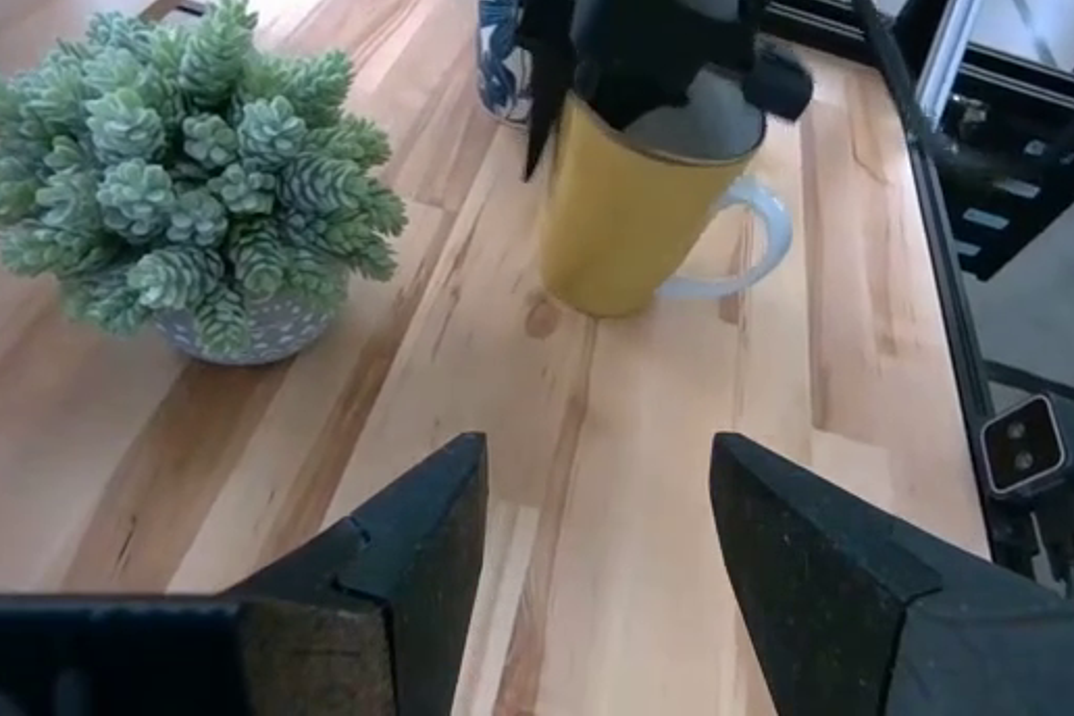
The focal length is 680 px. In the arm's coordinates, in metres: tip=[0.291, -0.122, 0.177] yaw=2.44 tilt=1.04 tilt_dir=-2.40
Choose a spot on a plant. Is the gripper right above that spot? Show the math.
Plant: at (171, 186)
Spot straight below the gripper: (470, 704)
Offset right in the image ~ -0.119 m
Offset up in the image ~ 0.117 m
Image right, in the arm's axes = (cos(yaw), sin(yaw)) = (cos(2.44), sin(2.44)) = (-0.764, 0.645)
Image up, in the arm's axes = (-sin(yaw), cos(yaw)) = (-0.645, -0.764)
Move = offset right * image right + offset up * image up = -0.119 * (-0.764, 0.645) + 0.117 * (-0.645, -0.764) = (0.015, -0.166) m
Goal = tip + move = (0.291, -0.122) + (0.015, -0.166) = (0.306, -0.288) m
Length of the move = sqrt(0.015**2 + (-0.166)**2) = 0.167 m
Lined up (within 0.02 m)? 0.167 >= 0.02, so no
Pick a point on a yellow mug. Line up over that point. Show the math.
Yellow mug: at (648, 177)
Spot straight below the gripper: (470, 704)
Offset right in the image ~ 0.049 m
Offset up in the image ~ 0.183 m
Image right, in the arm's axes = (cos(yaw), sin(yaw)) = (cos(2.44), sin(2.44)) = (-0.764, 0.645)
Image up, in the arm's axes = (-sin(yaw), cos(yaw)) = (-0.645, -0.764)
Move = offset right * image right + offset up * image up = 0.049 * (-0.764, 0.645) + 0.183 * (-0.645, -0.764) = (-0.155, -0.108) m
Goal = tip + move = (0.291, -0.122) + (-0.155, -0.108) = (0.136, -0.230) m
Length of the move = sqrt((-0.155)**2 + (-0.108)**2) = 0.189 m
Lined up to begin with (within 0.02 m)? 0.189 >= 0.02, so no
